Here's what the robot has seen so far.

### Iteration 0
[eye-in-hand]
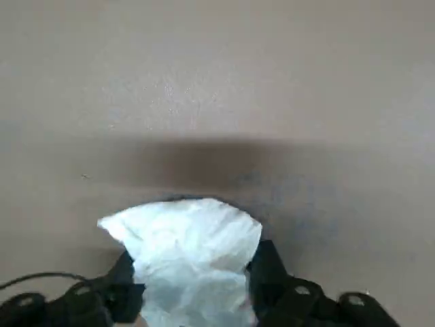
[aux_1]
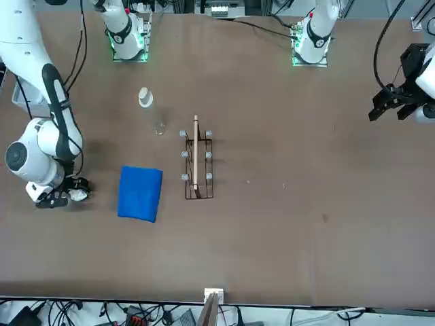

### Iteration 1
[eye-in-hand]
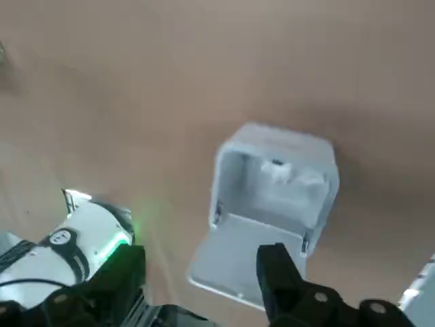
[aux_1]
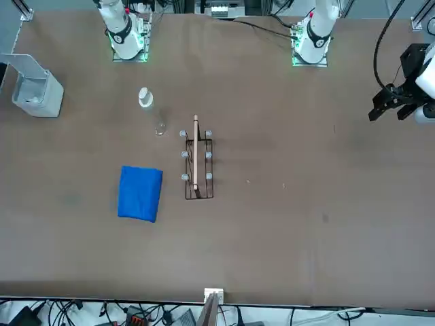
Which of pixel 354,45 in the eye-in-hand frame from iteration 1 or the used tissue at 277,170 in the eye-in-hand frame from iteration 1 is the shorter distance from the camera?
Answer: pixel 354,45 in the eye-in-hand frame from iteration 1
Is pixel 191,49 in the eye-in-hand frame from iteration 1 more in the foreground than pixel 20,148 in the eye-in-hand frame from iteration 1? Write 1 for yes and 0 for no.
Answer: 1
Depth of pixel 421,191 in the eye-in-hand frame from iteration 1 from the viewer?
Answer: approx. 38.7 cm
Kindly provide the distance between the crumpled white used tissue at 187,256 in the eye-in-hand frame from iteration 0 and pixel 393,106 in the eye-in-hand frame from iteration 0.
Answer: approx. 14.0 cm
